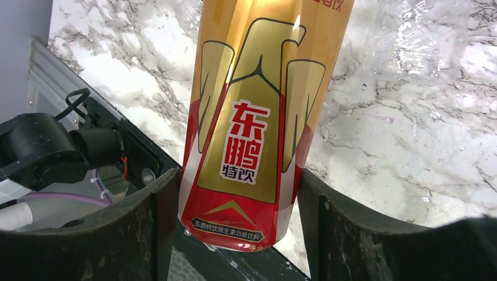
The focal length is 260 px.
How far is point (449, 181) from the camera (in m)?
0.21
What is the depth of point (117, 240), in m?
0.07
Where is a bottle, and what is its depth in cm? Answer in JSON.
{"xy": [269, 41], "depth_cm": 9.2}
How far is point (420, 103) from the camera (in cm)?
21.2
